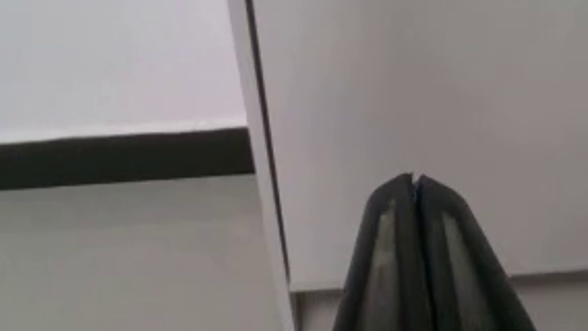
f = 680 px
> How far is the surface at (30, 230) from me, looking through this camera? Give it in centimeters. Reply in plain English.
The surface at (30, 230) has a depth from the camera of 70.3 cm.
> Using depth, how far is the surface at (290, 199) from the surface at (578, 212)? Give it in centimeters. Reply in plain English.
The real-world distance between the surface at (290, 199) and the surface at (578, 212) is approximately 20.1 cm.
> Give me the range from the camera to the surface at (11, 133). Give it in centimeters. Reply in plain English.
Seen from the camera, the surface at (11, 133) lies at a depth of 68.8 cm.
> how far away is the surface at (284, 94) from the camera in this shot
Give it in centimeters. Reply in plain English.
The surface at (284, 94) sits 36.2 cm from the camera.
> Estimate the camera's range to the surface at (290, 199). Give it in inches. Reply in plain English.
Looking through the camera, the surface at (290, 199) is about 16.6 in away.
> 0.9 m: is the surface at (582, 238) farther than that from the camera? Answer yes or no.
no
